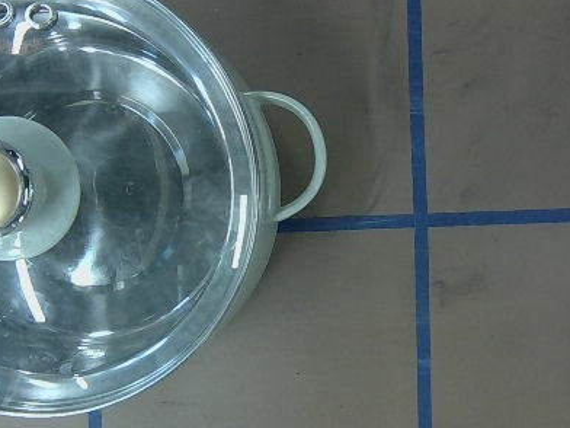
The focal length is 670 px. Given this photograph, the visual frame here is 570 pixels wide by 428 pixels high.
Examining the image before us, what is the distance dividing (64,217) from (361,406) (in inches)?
10.44

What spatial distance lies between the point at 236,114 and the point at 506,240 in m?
0.233

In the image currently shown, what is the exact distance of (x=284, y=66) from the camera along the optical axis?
0.481 m

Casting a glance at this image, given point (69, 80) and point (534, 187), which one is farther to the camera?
point (534, 187)

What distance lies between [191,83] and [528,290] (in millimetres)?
281

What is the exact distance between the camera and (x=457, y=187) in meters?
0.477

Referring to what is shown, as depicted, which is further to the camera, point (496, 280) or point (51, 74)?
point (496, 280)

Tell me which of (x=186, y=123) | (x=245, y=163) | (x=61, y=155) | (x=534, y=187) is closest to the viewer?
(x=61, y=155)

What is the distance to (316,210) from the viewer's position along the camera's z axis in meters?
0.484

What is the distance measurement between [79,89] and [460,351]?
1.026 feet

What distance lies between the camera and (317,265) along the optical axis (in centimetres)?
48.5

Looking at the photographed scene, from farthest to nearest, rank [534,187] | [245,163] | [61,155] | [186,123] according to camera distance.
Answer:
[534,187]
[186,123]
[245,163]
[61,155]

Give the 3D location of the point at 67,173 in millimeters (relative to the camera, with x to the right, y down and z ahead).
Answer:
(-106, -20, 332)

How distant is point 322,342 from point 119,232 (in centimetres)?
17.7

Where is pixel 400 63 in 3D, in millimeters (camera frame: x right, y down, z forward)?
(82, -107, 476)

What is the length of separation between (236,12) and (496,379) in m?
0.323

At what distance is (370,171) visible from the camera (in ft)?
1.576

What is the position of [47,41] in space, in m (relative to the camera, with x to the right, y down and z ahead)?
(-0.135, -0.098, 0.386)

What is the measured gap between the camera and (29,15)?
376mm

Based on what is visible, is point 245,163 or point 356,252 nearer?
point 245,163

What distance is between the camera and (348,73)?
0.478 meters

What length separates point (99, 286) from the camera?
1.294 feet

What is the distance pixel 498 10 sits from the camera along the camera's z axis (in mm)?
470
